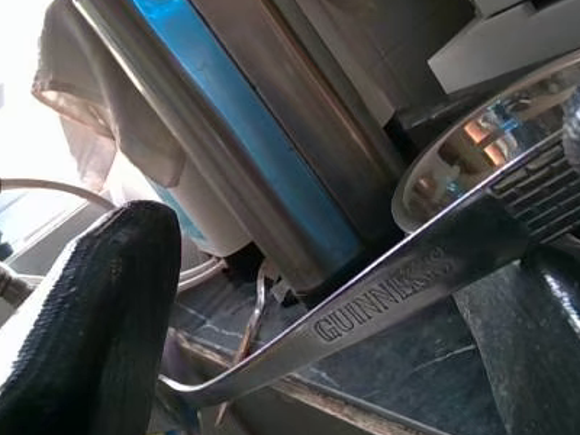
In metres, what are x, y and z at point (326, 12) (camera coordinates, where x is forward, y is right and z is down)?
(0.493, 0.033, -0.181)

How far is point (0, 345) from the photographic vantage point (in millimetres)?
61

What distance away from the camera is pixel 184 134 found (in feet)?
1.119

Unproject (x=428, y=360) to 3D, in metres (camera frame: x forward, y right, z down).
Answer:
(0.254, 0.060, 0.061)

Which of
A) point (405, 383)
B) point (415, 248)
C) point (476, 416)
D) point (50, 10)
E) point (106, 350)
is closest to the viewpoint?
point (106, 350)

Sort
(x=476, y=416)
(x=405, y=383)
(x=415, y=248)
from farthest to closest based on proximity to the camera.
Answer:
1. (x=405, y=383)
2. (x=476, y=416)
3. (x=415, y=248)

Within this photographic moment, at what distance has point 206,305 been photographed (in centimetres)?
48.6

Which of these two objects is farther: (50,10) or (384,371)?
(50,10)

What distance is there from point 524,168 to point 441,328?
0.206 meters

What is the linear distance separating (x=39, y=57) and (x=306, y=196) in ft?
0.751

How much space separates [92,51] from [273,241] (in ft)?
0.630

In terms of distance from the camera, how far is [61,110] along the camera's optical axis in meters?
0.437

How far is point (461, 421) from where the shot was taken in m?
0.215

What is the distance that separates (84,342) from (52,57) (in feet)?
1.310

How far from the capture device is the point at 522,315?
76 mm

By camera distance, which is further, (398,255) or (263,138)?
(263,138)

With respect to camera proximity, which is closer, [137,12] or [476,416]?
[476,416]

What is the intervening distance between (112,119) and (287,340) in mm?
336

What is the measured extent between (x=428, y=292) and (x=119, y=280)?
0.046m

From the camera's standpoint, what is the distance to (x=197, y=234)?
0.480m

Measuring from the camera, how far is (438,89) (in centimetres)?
72.8

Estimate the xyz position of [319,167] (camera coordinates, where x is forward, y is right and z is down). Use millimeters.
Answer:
(348, 18, -31)

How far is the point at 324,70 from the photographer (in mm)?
351
